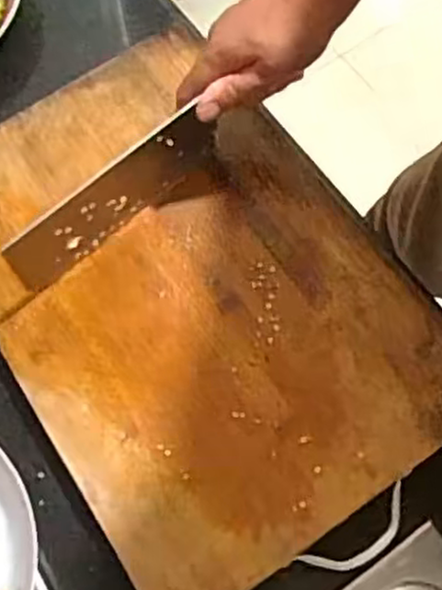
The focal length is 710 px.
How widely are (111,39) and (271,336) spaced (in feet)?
0.985

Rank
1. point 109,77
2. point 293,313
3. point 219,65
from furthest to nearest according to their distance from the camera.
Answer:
1. point 109,77
2. point 293,313
3. point 219,65

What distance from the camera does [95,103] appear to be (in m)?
0.549

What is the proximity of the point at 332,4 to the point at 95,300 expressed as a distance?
252 mm

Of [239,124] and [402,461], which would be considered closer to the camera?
[402,461]

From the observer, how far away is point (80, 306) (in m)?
0.500

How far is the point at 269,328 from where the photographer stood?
0.500m

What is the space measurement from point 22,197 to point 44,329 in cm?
10.6

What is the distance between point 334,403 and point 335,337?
0.045m

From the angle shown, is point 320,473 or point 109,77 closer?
point 320,473

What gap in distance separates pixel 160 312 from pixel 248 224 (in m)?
0.091

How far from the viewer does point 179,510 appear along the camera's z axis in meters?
0.459

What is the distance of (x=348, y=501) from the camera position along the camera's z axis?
46.2 cm

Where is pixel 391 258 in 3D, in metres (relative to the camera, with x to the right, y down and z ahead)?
(0.121, -0.027, 0.517)

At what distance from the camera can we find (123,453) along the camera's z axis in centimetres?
46.8

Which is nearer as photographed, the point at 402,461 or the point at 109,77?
the point at 402,461

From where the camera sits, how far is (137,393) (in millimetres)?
482

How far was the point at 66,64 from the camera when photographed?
23.69 inches

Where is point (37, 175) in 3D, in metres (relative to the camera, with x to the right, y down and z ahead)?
(-0.141, -0.091, 0.533)

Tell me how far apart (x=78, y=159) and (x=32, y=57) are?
12.3 cm

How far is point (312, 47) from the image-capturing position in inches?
17.55

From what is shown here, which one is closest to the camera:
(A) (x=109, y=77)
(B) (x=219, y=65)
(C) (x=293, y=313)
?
(B) (x=219, y=65)

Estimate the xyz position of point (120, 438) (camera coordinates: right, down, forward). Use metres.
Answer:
(-0.066, 0.093, 0.472)
